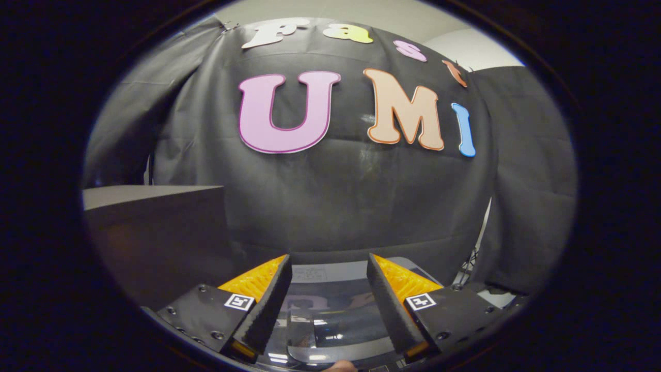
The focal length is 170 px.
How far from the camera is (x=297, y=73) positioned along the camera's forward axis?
36.0cm

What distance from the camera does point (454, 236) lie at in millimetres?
543

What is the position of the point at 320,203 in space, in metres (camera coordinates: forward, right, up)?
(0.420, -0.035, -0.030)

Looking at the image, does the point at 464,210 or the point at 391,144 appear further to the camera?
the point at 464,210

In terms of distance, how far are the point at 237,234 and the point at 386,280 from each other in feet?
1.42

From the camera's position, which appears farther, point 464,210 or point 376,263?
point 464,210

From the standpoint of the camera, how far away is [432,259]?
0.53 meters

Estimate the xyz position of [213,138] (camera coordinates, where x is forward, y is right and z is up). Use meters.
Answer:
(0.353, -0.333, 0.171)

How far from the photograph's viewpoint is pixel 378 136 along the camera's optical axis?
416 mm

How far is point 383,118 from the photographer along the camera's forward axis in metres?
0.41

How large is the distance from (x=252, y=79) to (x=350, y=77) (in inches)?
11.37

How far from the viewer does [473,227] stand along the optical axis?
57.0 centimetres

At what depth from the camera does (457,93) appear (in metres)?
0.47

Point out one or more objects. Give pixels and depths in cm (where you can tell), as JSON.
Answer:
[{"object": "washing machine", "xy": [330, 315]}, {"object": "black cloth wall", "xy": [330, 206], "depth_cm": 42.6}]

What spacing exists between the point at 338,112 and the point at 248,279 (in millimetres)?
435

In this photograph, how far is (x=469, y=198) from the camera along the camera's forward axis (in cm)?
53.7

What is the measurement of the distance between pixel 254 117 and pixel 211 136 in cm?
14.3

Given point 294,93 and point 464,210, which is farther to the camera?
point 464,210
